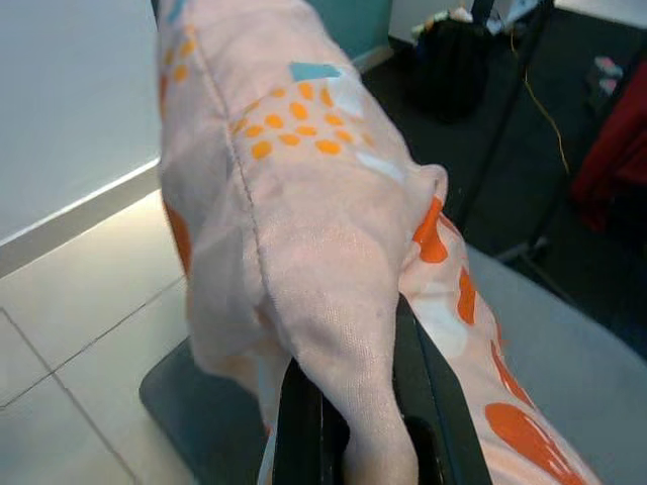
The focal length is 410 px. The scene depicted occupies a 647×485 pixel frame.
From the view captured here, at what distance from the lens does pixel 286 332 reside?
0.069m

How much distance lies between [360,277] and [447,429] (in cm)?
2.8

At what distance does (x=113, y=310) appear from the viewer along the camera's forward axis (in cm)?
96.7

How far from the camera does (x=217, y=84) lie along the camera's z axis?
158mm

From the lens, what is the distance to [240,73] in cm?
15.8

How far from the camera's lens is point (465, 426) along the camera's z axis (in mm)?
64

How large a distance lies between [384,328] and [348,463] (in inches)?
0.85

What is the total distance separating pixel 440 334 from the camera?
126 millimetres

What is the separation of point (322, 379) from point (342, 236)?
28mm

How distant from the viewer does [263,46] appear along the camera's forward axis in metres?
0.172

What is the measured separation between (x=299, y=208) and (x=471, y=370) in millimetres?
75

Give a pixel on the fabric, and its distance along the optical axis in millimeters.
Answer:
[334, 303], 68 millimeters

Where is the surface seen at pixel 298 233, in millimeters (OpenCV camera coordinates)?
(-5, -1, 81)

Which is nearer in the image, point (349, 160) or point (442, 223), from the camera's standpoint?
point (349, 160)

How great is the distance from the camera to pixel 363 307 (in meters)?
0.069

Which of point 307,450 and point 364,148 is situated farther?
point 364,148

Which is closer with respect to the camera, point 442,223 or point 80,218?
point 442,223

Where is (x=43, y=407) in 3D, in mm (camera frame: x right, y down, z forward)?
(-586, 360, 849)
